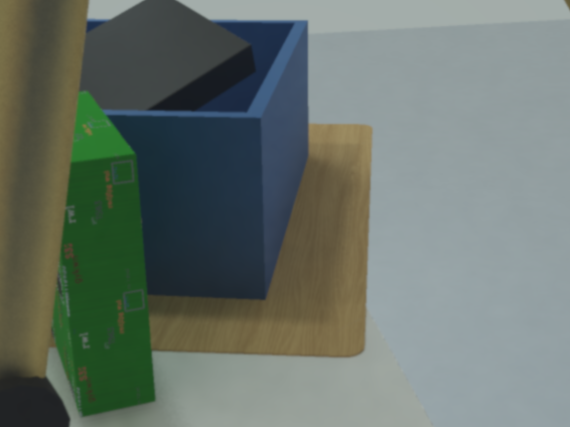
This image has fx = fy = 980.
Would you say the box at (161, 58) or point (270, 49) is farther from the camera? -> point (270, 49)
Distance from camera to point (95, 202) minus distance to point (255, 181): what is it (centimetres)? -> -18.0
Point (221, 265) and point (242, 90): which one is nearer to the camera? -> point (221, 265)
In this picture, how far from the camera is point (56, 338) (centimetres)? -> 79.1
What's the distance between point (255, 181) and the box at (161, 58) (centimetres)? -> 21.6
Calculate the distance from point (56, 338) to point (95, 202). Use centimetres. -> 18.1
